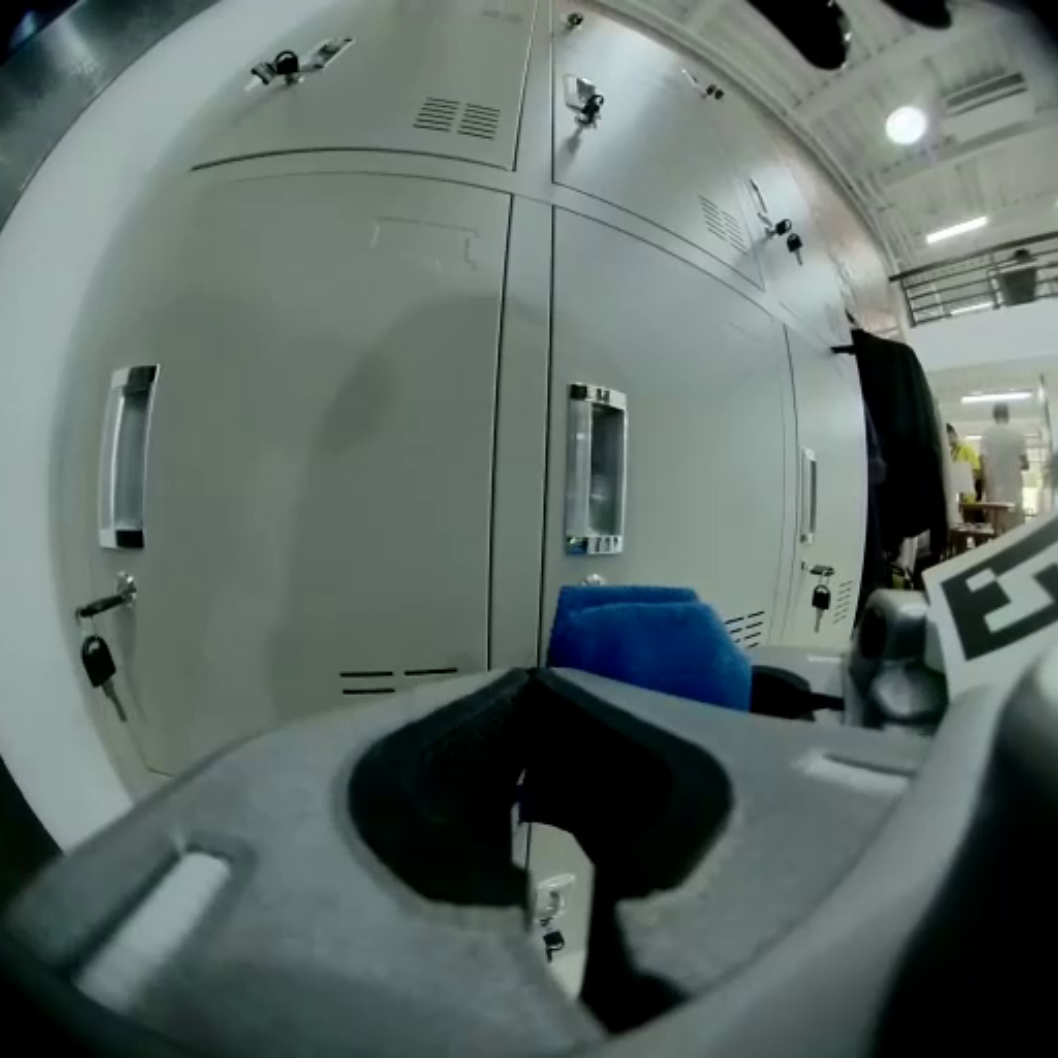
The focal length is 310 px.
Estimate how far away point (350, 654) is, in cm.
14.8
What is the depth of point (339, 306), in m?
0.133
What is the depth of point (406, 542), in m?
0.156
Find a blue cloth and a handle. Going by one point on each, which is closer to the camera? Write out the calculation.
Blue cloth: at (664, 641), depth ≈ 10.5 cm
Handle: at (600, 420), depth ≈ 18.9 cm
Depths: 10.5 < 18.9
Closer to the camera: blue cloth
